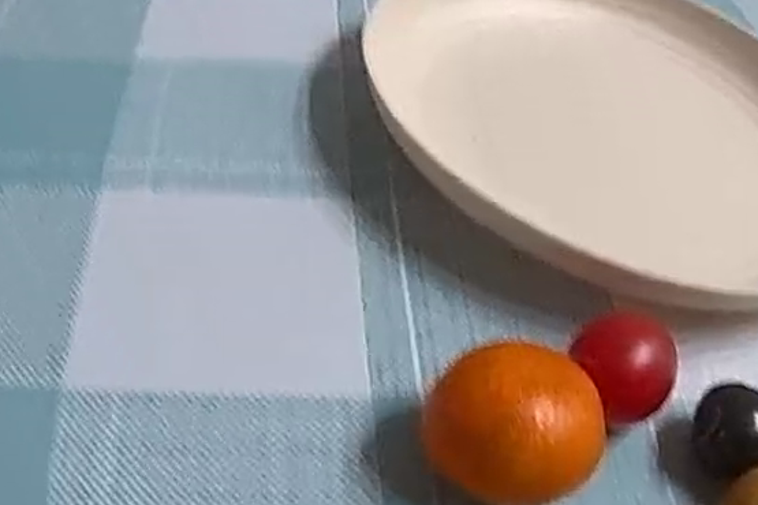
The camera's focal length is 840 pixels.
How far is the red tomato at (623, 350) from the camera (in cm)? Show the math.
True span ≈ 2.7 cm
Endpoints: (603, 314), (657, 411)
Span in pixels = √((657 - 603)² + (411 - 314)²) = 111 px
Distance from the camera = focal length × true span / span in pixels = 840 × 2.7 / 111 = 20.4 cm
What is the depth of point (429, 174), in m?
0.235
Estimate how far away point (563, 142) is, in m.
0.284
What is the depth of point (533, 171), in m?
0.270
